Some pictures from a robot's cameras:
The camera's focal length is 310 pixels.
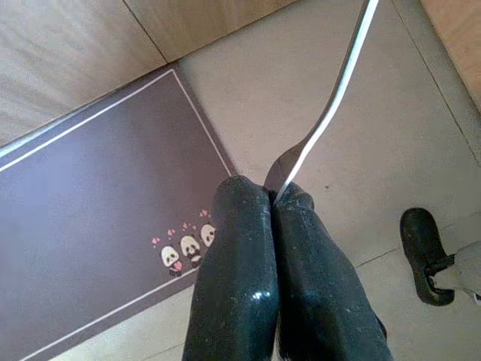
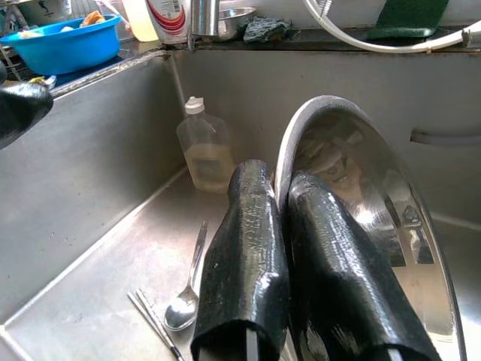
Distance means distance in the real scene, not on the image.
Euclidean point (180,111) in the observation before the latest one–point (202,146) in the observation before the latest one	9.2 cm
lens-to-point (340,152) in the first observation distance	63.4 cm
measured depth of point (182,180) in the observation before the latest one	65.4 cm
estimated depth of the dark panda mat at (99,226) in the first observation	65.7 cm
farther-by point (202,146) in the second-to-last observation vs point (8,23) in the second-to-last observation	28.3 cm
